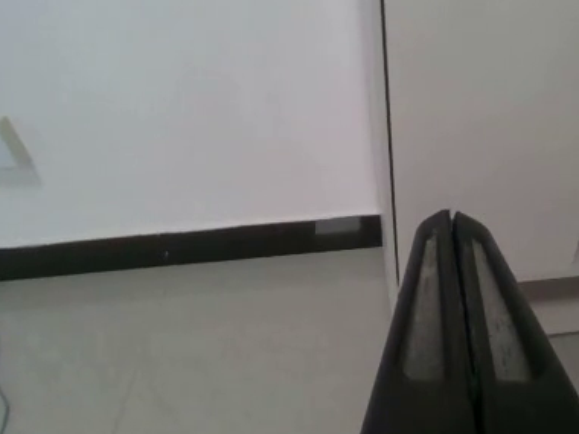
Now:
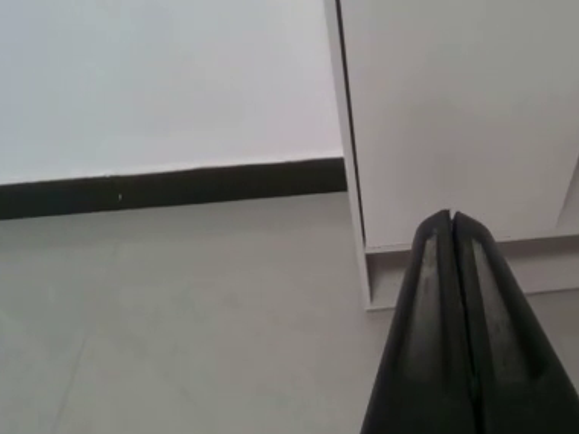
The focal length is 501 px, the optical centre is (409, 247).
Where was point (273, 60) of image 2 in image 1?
[314, 128]
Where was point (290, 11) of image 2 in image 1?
[331, 86]
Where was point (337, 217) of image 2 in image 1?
[370, 272]
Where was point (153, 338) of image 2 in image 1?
[197, 380]
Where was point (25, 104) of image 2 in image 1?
[95, 169]
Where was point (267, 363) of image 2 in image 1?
[305, 401]
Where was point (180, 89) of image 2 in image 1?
[231, 154]
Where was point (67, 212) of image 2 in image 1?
[119, 267]
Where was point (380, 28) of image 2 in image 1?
[421, 91]
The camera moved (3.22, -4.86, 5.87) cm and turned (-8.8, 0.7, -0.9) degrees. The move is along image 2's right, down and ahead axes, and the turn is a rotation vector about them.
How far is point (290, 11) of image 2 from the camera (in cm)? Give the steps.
Match in image 1: (331, 86)
Lens distortion: small
With the camera's turn undone = (331, 86) rotated by (8.8, -0.7, 0.9) degrees = (323, -6)
Disparity in x = 323 − 290 = 33 px
Pixels from centre = 323 − 409 = -86 px
Depth = (focal length × move right − pixels from centre × move ahead) ÷ disparity = (501 × 3.22 − (-86) × 5.87) ÷ 33 = (1613.22 − (-504.82)) ÷ 33 = 2118.04 ÷ 33 = 64.2 cm
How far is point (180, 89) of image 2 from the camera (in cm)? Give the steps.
Match in image 1: (231, 154)
Lens distortion: small
With the camera's turn undone = (231, 154) rotated by (8.8, -0.7, 0.9) degrees = (219, 68)
Disparity in x = 219 − 180 = 39 px
Pixels from centre = 219 − 409 = -190 px
Depth = (focal length × move right − pixels from centre × move ahead) ÷ disparity = (501 × 3.22 − (-190) × 5.87) ÷ 39 = (1613.22 − (-1115.3)) ÷ 39 = 2728.52 ÷ 39 = 70.0 cm
